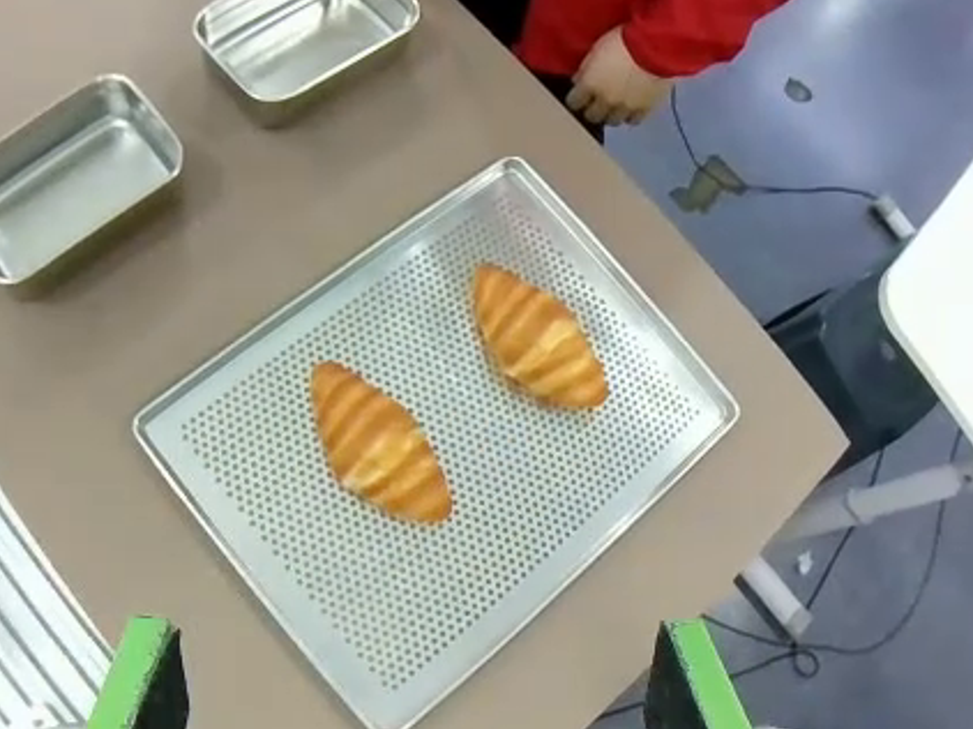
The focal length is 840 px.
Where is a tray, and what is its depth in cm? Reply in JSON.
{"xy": [376, 589], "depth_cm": 61.1}
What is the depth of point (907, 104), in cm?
207.5
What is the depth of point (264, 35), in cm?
72.9
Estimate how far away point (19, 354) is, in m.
0.616
